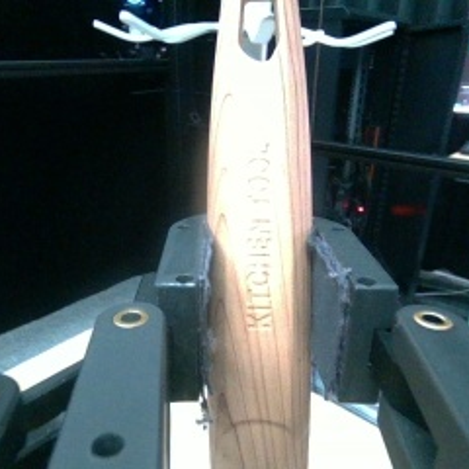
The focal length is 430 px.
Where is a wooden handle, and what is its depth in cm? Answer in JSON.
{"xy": [258, 210], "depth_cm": 8.8}
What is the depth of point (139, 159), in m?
1.58
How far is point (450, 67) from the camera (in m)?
1.36
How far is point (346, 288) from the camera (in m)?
0.07
